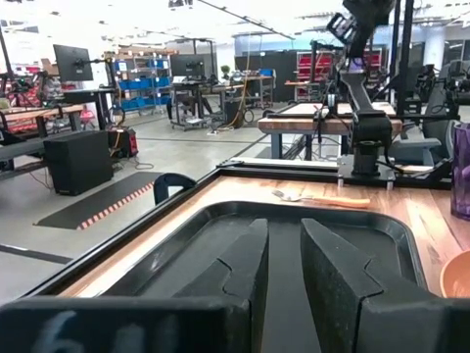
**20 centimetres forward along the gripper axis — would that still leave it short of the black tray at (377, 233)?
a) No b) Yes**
b)

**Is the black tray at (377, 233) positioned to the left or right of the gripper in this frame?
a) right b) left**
a)

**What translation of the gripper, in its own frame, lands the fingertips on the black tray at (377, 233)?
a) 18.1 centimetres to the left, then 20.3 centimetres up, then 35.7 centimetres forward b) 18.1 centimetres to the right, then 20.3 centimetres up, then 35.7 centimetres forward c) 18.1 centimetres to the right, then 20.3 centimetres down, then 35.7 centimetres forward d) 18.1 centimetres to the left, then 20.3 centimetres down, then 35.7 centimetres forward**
c)

